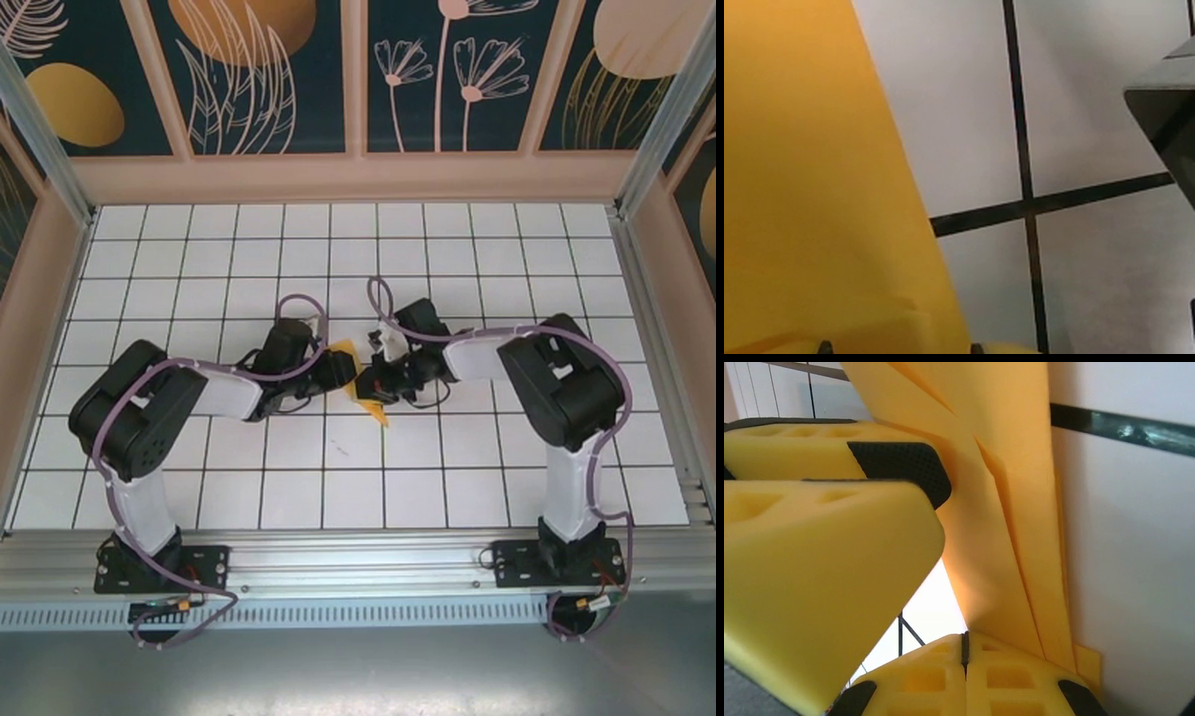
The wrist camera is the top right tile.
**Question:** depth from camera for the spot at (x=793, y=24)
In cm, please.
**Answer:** Its depth is about 9.5 centimetres.

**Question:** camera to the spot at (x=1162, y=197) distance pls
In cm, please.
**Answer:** 19.3 centimetres.

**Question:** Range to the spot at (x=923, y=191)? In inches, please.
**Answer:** 4.8 inches from the camera.

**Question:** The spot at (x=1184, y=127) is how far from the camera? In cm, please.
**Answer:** That's 11.1 centimetres.

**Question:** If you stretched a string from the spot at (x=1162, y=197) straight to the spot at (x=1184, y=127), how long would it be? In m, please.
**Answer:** 0.086 metres or so.

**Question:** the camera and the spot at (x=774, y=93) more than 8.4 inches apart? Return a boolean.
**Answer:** False

